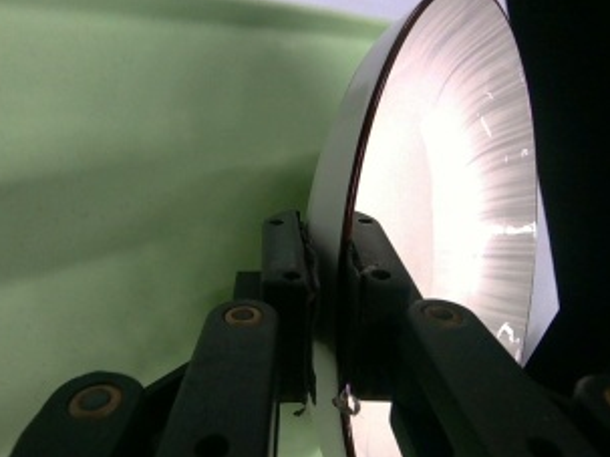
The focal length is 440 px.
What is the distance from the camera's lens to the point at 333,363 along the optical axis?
88mm

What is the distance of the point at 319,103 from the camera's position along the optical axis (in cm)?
21.7

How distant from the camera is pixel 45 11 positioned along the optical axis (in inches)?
4.78

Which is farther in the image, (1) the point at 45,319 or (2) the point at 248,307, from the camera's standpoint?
(1) the point at 45,319

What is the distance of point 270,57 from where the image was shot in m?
0.193

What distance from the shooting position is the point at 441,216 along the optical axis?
0.688ft

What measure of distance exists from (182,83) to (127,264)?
0.068 metres

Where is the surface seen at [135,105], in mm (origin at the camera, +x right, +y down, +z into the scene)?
(-56, -41, 142)

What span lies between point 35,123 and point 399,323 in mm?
111

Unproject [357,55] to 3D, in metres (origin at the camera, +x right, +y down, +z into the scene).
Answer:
(0.029, -0.096, 0.246)

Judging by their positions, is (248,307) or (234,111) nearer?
(248,307)

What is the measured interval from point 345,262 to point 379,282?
0.013 metres

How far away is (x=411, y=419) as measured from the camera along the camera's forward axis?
7.5cm

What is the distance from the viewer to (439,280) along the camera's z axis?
211 mm

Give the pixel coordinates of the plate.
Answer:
[441, 194]

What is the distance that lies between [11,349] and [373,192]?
0.430ft

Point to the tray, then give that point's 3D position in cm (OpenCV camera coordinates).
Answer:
[51, 194], at (-7.2, -1.0, 12.0)

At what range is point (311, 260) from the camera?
93 millimetres
